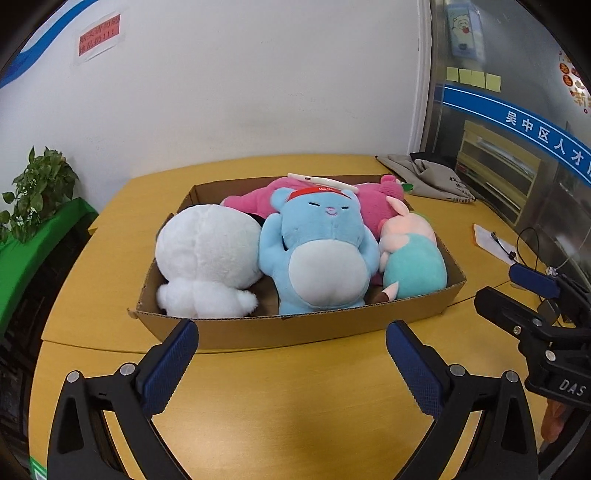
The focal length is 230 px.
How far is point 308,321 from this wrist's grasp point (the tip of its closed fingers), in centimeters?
11.4

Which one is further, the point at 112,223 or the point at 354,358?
the point at 112,223

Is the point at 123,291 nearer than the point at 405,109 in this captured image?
Yes

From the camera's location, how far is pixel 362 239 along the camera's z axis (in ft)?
0.965

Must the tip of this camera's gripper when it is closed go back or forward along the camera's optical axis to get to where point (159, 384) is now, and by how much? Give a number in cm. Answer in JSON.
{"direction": "back", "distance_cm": 6.5}

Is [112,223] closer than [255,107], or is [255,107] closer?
[112,223]

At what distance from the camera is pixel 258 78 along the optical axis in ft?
2.131

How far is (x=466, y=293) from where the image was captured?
33.8cm

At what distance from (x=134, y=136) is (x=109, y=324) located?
793 millimetres

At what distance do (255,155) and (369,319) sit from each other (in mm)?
810

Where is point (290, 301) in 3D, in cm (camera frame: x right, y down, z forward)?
(-0.2, 5.8, 27.3)

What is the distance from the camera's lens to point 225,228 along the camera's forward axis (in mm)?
268

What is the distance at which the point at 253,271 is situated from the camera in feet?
0.964

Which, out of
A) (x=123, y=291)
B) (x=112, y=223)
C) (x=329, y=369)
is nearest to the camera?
(x=329, y=369)

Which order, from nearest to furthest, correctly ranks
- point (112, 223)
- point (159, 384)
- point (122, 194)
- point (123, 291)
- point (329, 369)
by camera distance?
point (159, 384) < point (329, 369) < point (123, 291) < point (112, 223) < point (122, 194)

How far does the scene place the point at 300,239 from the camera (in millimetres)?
275

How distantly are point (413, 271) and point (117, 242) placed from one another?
62.6 cm

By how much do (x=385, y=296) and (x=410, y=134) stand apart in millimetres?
1004

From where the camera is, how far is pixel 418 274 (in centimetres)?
25.5

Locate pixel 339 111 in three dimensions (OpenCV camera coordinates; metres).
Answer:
(0.192, -0.584, 0.784)

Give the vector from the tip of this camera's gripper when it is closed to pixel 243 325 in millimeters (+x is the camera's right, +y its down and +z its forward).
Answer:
(-51, 40, 97)

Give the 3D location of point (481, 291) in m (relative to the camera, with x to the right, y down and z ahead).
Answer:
(0.114, 0.022, 0.101)

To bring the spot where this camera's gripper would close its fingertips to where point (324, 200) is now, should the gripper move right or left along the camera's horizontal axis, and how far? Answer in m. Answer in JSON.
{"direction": "right", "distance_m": 0.041}

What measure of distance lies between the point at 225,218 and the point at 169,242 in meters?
0.078

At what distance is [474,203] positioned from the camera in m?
0.643

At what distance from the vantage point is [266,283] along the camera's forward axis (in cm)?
35.5

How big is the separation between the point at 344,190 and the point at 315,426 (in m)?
0.331
